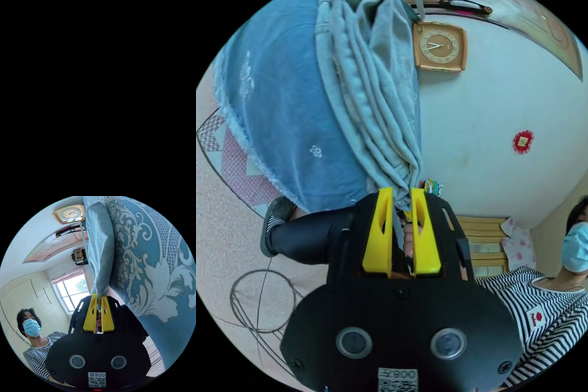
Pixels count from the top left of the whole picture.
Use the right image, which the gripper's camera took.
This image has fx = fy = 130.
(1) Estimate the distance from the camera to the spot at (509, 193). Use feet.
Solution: 6 ft.
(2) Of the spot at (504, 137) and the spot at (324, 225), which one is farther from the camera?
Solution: The spot at (504, 137).
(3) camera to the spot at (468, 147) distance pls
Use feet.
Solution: 5 ft.
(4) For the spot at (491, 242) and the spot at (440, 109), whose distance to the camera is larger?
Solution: The spot at (491, 242).
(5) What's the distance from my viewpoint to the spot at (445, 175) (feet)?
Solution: 7 ft.
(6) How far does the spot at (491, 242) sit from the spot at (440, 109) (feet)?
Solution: 9 ft.
